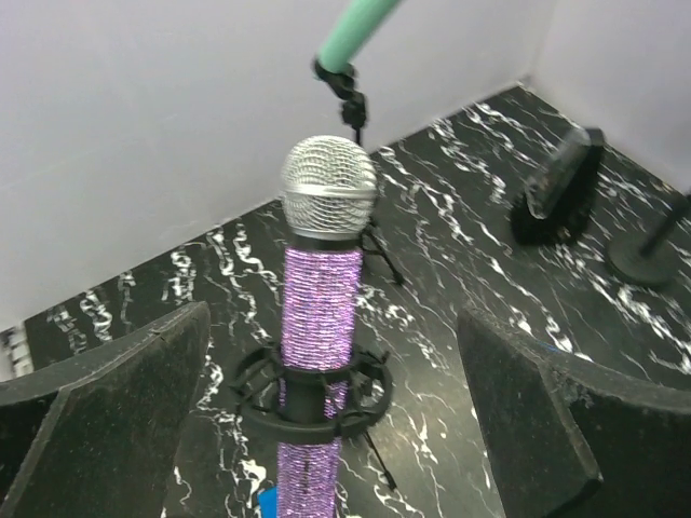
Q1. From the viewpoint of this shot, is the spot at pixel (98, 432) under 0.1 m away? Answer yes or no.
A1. Yes

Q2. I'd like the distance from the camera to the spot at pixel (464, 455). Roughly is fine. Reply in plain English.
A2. Approximately 0.55 m.

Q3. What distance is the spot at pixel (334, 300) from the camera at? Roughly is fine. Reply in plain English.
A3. I'd estimate 0.23 m.

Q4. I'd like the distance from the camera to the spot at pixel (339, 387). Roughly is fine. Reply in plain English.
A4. 0.24 m from the camera.

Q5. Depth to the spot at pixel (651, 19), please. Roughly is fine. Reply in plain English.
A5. Maybe 0.72 m.

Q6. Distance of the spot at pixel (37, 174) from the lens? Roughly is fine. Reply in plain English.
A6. It's 0.55 m away.

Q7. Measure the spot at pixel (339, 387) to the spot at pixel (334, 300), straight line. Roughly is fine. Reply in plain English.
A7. About 0.05 m, straight-line.

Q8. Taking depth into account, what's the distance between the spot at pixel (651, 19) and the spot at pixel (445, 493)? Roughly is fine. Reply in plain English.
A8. Best guess: 0.83 m.

